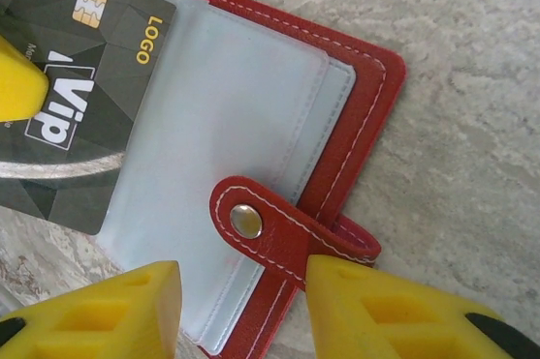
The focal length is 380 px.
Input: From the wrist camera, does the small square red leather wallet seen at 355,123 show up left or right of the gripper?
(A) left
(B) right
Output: (B) right
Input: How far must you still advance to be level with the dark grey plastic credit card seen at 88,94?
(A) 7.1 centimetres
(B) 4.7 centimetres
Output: (B) 4.7 centimetres
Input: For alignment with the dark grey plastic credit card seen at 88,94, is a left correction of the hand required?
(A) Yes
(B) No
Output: (A) Yes
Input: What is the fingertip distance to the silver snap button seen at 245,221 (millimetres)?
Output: 13 millimetres
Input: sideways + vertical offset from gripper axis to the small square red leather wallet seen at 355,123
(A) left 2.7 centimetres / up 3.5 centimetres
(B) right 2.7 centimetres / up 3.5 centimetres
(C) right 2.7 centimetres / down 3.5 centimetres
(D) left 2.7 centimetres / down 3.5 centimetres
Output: (B) right 2.7 centimetres / up 3.5 centimetres
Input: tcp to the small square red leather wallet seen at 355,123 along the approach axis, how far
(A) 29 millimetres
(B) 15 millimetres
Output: (B) 15 millimetres
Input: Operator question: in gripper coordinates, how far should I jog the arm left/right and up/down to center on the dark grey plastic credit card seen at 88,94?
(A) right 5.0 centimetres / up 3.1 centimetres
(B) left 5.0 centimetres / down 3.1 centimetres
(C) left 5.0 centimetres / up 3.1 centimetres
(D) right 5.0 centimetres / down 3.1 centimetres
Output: (C) left 5.0 centimetres / up 3.1 centimetres
